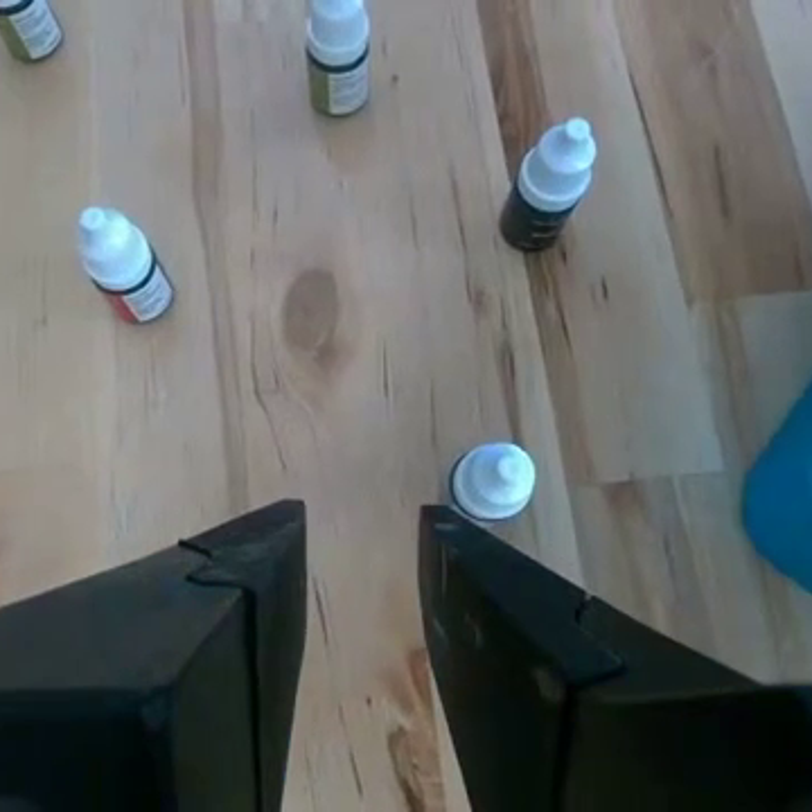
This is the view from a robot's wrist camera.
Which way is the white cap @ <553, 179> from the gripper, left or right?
Right

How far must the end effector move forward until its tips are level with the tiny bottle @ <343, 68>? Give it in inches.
5.5 in

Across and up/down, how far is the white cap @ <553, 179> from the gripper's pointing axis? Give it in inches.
Right: 2.1 in, then up: 1.8 in

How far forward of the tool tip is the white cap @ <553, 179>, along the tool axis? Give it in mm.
99 mm

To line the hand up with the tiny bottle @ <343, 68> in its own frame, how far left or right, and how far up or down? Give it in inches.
Right: 0.1 in, then up: 2.9 in

